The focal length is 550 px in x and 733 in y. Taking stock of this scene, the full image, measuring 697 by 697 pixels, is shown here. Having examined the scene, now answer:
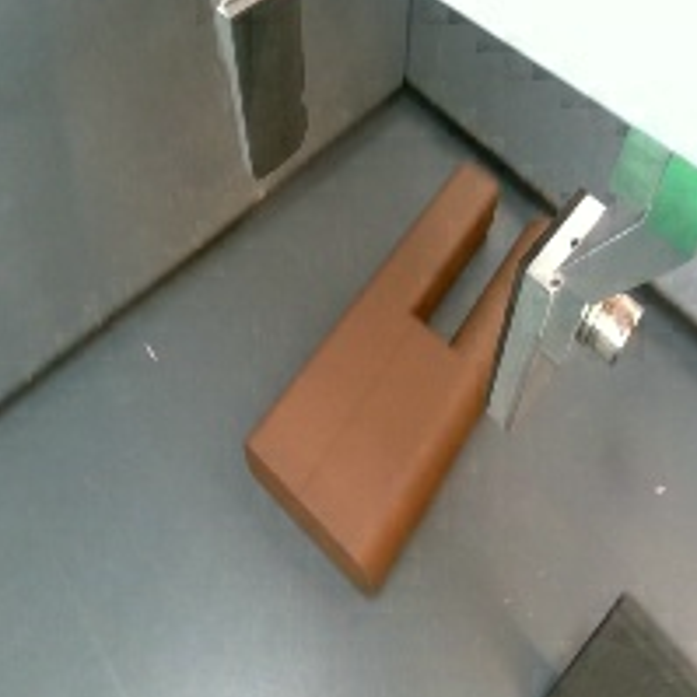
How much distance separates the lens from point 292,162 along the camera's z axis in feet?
0.94

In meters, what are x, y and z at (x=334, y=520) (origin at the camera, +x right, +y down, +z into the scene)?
(-0.005, 0.045, 0.189)

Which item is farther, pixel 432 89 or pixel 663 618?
pixel 432 89

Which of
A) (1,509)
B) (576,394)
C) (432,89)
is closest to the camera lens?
(1,509)

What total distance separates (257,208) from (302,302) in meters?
0.05

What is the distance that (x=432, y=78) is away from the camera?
31.1 cm

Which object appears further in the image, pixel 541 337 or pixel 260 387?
pixel 260 387

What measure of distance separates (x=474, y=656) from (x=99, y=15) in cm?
24.8

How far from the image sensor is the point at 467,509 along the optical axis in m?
0.22

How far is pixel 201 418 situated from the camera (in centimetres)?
23.3

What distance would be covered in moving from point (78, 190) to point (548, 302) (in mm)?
209

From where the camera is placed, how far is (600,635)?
16.8cm

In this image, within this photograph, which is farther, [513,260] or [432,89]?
[432,89]

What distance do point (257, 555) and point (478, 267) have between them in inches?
5.80

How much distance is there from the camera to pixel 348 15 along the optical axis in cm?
29.7

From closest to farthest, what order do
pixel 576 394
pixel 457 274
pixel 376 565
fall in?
1. pixel 376 565
2. pixel 576 394
3. pixel 457 274

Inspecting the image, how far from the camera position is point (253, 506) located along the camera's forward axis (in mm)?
216

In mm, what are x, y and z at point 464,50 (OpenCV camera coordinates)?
(64, -123, 301)

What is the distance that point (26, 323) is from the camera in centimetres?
23.0

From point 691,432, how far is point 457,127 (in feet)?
0.56

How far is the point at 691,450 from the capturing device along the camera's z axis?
0.23 m

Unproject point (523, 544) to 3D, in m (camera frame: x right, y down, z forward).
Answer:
(0.068, 0.057, 0.210)

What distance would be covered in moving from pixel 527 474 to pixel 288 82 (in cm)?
14.8
